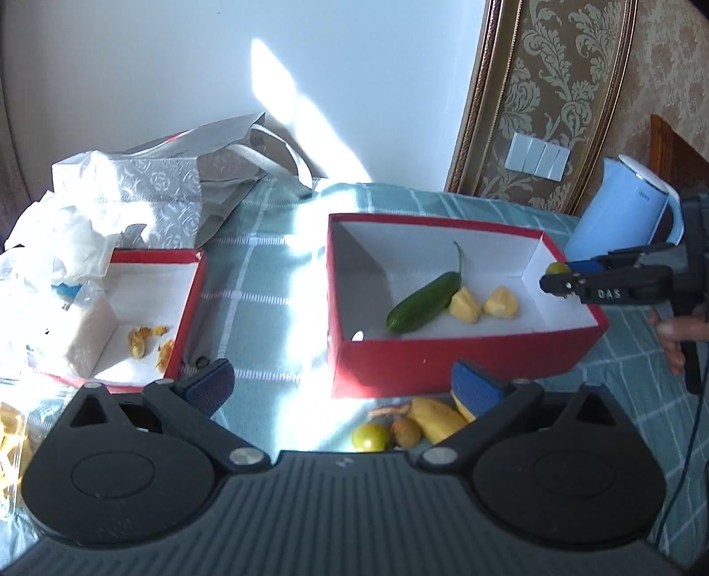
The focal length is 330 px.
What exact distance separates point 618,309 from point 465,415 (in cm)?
42.2

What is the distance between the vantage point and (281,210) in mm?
521

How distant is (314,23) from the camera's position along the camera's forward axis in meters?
0.516

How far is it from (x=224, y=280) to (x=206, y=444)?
1.179ft

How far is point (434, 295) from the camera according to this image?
0.372 meters

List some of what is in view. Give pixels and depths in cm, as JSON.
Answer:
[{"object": "cucumber", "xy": [422, 302], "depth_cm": 36.1}, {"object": "green checked cloth", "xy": [265, 275], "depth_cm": 41.5}, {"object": "blue kettle", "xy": [621, 208], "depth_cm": 39.3}, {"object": "silver bag", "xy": [177, 195], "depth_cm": 38.8}, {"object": "smaller red box", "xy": [151, 295], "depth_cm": 36.2}]

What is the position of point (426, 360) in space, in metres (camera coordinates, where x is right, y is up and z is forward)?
(0.070, -0.067, 0.265)

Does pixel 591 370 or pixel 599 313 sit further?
pixel 591 370

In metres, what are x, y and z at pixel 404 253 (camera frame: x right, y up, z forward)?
(0.078, 0.035, 0.415)

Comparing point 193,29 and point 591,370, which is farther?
point 193,29

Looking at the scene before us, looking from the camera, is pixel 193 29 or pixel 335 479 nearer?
pixel 335 479

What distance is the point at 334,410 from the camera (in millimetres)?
296

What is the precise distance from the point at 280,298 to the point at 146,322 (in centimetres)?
16.5

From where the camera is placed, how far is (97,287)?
0.294 metres

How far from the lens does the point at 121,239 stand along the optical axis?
0.392 meters

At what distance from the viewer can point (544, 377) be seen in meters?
0.335

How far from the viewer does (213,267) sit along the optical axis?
0.416 meters

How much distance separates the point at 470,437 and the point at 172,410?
0.076 meters
